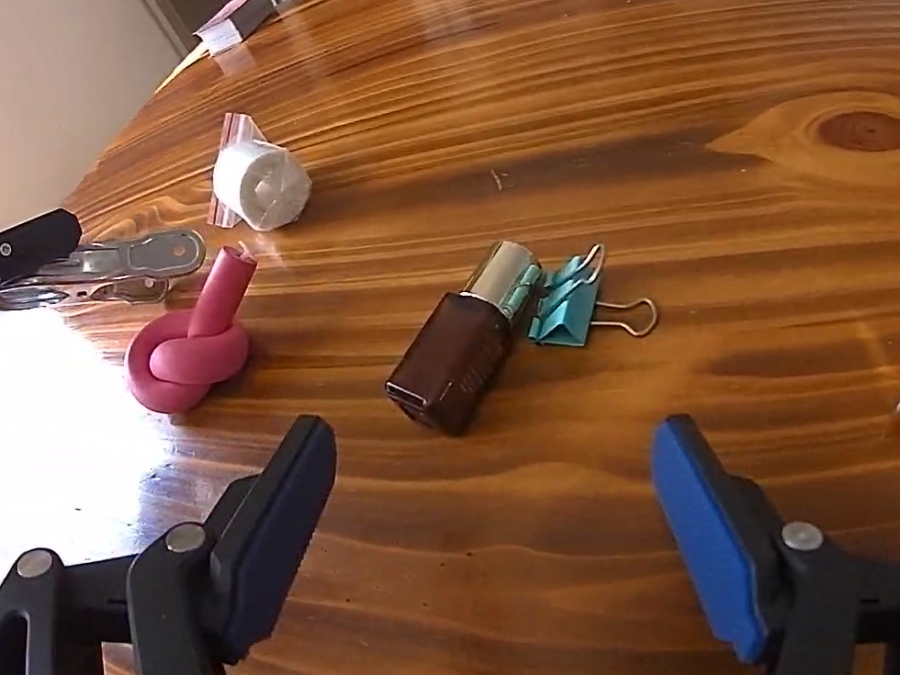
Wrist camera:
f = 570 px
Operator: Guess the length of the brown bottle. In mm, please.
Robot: Approx. 62 mm
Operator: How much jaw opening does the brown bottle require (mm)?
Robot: Approx. 26 mm
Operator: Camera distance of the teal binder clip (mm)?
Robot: Approx. 161 mm
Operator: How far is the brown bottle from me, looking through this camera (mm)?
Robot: Approx. 153 mm
